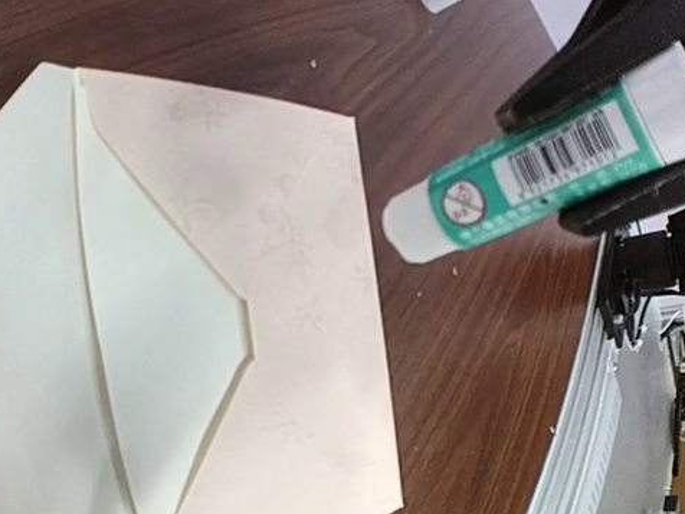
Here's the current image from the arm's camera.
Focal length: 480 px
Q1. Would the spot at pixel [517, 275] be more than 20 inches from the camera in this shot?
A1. No.

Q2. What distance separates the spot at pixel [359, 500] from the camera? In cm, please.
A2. 16.2 centimetres.

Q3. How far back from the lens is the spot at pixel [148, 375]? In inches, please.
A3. 4.7 inches.

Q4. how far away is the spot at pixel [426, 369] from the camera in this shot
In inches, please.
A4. 8.1 inches.

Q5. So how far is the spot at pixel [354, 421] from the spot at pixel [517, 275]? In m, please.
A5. 0.168 metres.

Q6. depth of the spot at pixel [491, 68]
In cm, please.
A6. 33.5 centimetres.

